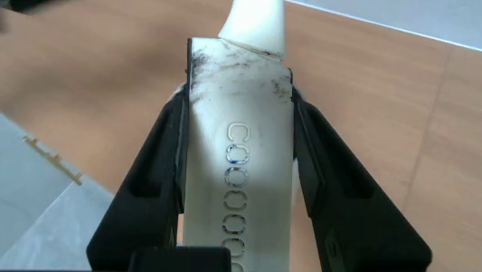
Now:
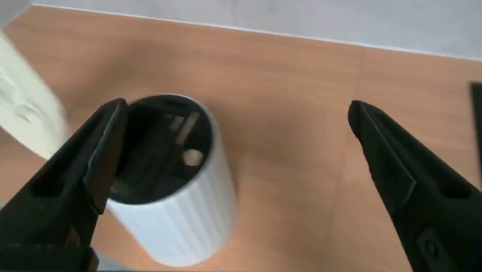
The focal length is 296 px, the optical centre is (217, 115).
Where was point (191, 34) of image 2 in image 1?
hidden
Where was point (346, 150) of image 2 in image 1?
[422, 155]
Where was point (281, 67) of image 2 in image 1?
[353, 54]
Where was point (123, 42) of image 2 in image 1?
[181, 4]
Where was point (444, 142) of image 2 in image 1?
out of view
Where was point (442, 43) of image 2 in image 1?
out of view
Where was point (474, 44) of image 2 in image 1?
out of view
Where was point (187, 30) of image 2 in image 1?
hidden
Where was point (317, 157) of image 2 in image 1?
[388, 158]
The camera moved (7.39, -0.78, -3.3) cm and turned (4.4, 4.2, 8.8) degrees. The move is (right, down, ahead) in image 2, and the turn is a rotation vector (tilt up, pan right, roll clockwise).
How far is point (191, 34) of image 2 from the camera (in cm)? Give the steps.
Match in image 1: hidden, so can't triangulate
Depth ≈ 80.6 cm
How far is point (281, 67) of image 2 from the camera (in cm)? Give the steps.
Match in image 1: (353, 54)
Lens distortion: small
Corrected for the turn = (353, 54) rotated by (-4.4, -4.2, -8.8) degrees = (317, 61)
Shift in x = 317 - 281 = 36 px
Pixels from centre = 317 - 217 = 100 px
Depth = (focal length · move right - pixels from centre · move ahead) / shift = (296 · 7.39 - 100 · (-3.3)) / 36 = (2187.44 - (-330)) / 36 = 2517.44 / 36 = 69.9 cm
